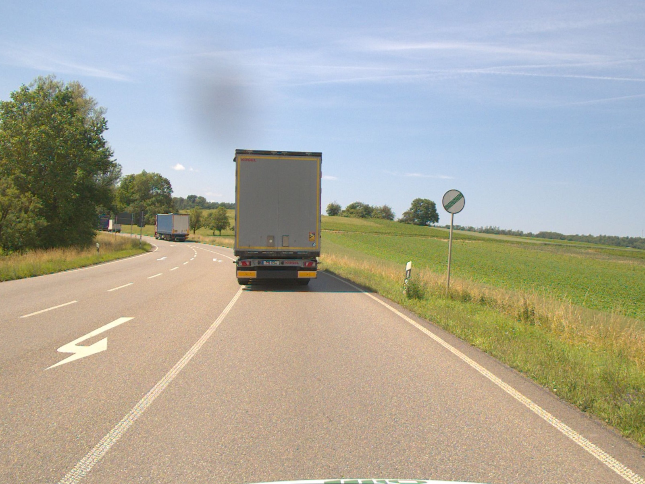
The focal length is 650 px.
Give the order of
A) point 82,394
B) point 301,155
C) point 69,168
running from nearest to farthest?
point 82,394, point 301,155, point 69,168

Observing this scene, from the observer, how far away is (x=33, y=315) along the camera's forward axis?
41.4 feet

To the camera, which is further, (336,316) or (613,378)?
(336,316)

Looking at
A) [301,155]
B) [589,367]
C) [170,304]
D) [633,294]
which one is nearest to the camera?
[589,367]

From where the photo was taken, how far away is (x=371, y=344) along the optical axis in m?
9.63

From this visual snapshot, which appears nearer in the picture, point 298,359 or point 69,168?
point 298,359

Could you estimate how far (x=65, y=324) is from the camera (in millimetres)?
11508

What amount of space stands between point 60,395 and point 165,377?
1146 mm

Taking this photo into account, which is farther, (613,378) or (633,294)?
(633,294)

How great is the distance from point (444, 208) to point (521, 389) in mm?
9649

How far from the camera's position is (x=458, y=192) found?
16645 mm

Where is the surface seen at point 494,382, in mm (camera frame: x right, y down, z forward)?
(1891, 1471, 7130)

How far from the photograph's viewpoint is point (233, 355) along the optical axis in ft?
28.5

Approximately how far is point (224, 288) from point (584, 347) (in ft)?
40.2

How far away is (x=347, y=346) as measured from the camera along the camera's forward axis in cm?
954

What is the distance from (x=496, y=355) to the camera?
8.89 metres

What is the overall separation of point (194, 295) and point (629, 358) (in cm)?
1196

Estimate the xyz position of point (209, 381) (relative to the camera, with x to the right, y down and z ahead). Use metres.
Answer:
(-1.21, 1.42, 6.98)

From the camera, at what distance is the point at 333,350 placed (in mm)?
9128

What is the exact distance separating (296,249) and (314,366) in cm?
1088

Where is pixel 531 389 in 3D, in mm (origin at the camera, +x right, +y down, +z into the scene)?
(2217, 1491, 6838)

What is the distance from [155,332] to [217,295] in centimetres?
693

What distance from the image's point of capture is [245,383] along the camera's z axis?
7.01m
